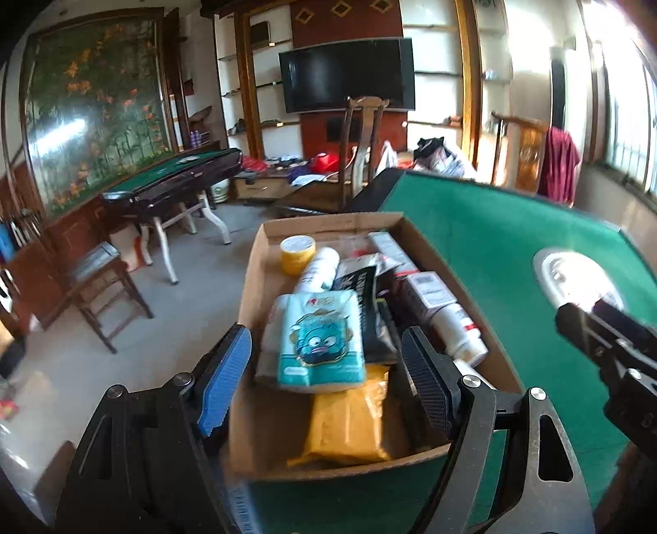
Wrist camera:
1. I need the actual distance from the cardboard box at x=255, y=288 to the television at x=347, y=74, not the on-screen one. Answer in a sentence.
Between the cardboard box at x=255, y=288 and the television at x=347, y=74, the distance is 89.9 in.
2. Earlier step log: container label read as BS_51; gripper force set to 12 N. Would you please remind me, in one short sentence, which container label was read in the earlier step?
The container label was read as BS_51.
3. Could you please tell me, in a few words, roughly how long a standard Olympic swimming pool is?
50 metres
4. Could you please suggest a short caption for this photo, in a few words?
Box of assorted items on a green table
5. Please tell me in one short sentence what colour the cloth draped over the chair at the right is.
The cloth draped over the chair is a dark pinkish purple.
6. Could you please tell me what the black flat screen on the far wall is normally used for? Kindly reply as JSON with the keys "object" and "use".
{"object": "television", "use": "watching programmes and videos"}
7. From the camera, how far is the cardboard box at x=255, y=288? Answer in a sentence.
Looking through the camera, the cardboard box at x=255, y=288 is about 9.9 in away.
